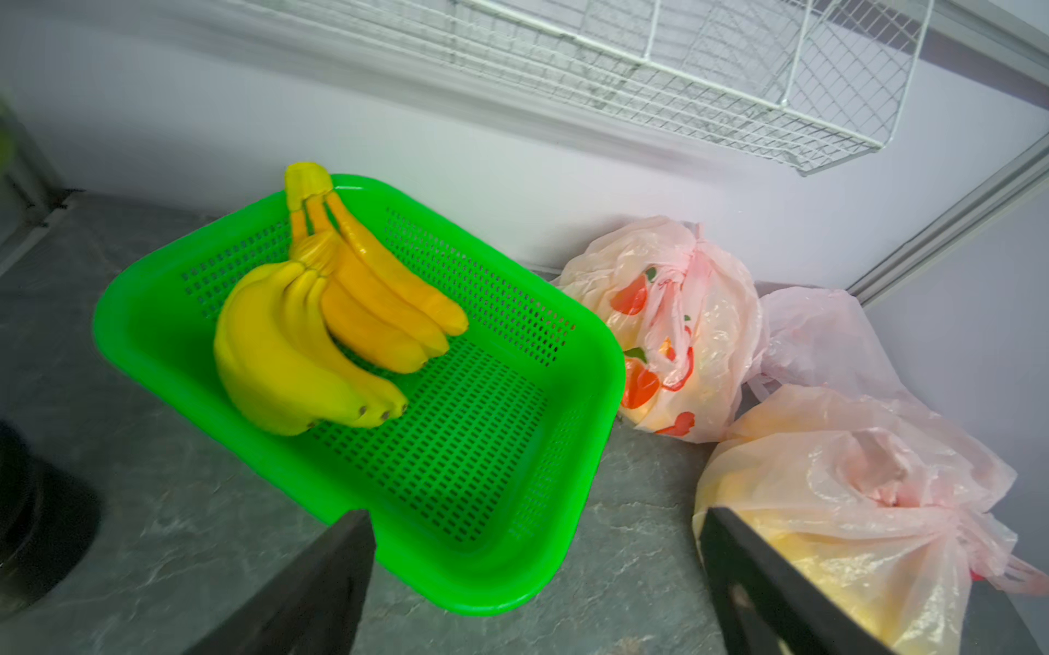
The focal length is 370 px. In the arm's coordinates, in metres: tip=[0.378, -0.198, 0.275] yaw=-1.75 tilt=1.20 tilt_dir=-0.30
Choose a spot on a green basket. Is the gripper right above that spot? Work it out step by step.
Green basket: at (511, 579)
Going straight down, the gripper lands at: (445, 605)
Gap right in the picture ≈ 0.039 m
Gap up in the picture ≈ 0.014 m
Picture right, in the arm's axes = (cos(yaw), sin(yaw)) = (cos(-1.75), sin(-1.75)) = (-0.178, -0.984)
Picture up, in the arm's axes = (-sin(yaw), cos(yaw)) = (0.984, -0.178)
Move = gap right × picture right + gap up × picture up = 0.039 × (-0.178, -0.984) + 0.014 × (0.984, -0.178) = (0.007, -0.041) m
New position = tip + move = (0.378, -0.198) + (0.007, -0.041) = (0.385, -0.239) m
Distance to move = √(0.007² + (-0.041)²) = 0.042 m
Lined up (within 0.02 m)? 0.042 ≥ 0.02, so no
